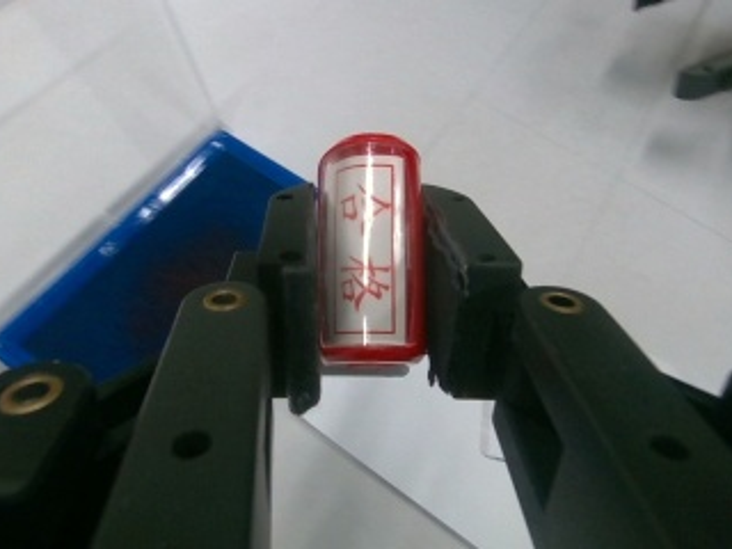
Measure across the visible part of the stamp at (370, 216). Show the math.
Real size ≈ 4.6 cm
Endpoints: (370, 133), (370, 364)
Size in pixels = 364 - 133 = 231 px
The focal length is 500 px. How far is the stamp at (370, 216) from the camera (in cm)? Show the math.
Distance = focal length × real size / size in pixels = 500 × 4.6 / 231 = 10.0 cm
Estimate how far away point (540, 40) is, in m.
0.317
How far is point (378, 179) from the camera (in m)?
0.099
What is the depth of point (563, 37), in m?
0.322
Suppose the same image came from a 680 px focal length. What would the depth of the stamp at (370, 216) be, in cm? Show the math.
Distance = focal length × real size / size in pixels = 680 × 4.6 / 231 = 13.5 cm
